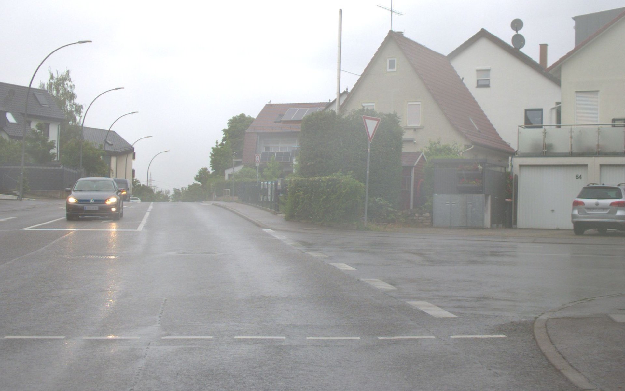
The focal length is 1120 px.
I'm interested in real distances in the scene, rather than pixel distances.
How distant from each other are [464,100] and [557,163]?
86.2ft

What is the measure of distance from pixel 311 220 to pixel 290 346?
23.8 metres

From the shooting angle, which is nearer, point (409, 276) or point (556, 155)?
point (409, 276)

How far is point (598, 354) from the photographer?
9593 mm

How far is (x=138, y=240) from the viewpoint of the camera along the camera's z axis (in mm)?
25174

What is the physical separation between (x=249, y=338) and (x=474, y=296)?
198 inches

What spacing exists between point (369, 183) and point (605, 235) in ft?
22.6

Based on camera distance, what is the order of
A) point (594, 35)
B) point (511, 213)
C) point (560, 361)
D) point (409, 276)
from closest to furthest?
1. point (560, 361)
2. point (409, 276)
3. point (511, 213)
4. point (594, 35)

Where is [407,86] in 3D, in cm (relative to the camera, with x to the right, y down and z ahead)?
(539, -580, 6193)

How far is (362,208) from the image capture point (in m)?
31.9

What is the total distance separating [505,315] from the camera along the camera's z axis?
485 inches

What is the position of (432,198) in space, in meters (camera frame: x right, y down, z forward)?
(4.44, 0.27, 40.74)

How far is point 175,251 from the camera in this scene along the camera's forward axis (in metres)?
22.3

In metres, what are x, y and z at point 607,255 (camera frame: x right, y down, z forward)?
(8.44, 1.79, 31.70)

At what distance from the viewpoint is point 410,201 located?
38.8m

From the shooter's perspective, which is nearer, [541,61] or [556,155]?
[556,155]

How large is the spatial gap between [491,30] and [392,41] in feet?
42.0

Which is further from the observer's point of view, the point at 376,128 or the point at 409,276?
the point at 376,128

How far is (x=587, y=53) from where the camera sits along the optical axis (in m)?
43.7

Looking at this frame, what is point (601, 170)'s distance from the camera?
37.8 m

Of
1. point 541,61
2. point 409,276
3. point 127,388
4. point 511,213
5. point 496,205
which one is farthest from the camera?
point 541,61

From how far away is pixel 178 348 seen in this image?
10.00 m

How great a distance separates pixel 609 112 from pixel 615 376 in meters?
36.2
